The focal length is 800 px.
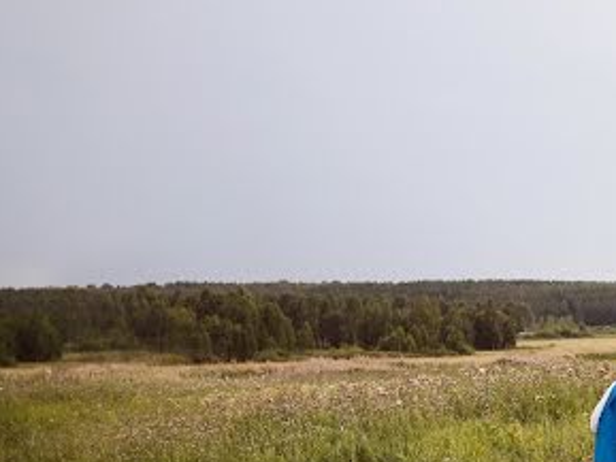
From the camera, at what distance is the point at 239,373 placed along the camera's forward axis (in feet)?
168

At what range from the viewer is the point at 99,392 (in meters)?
29.5

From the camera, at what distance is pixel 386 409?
14651 mm

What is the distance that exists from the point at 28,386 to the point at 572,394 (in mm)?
22889

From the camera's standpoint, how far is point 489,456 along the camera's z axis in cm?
1076

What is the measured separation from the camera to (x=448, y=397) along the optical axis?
15118mm

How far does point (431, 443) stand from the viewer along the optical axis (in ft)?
38.5

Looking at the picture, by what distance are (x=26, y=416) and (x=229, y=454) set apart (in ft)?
28.9

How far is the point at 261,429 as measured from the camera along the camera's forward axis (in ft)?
47.9

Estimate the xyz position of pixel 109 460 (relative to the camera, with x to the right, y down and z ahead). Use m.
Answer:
(-3.19, 3.98, 14.46)

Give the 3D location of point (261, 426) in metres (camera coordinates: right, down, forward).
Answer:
(-0.74, 3.59, 14.78)

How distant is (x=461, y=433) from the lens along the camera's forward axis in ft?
39.5

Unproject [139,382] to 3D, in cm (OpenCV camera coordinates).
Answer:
(-699, 690, 3782)

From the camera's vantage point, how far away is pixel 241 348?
272 ft

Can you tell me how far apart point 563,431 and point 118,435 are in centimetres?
906
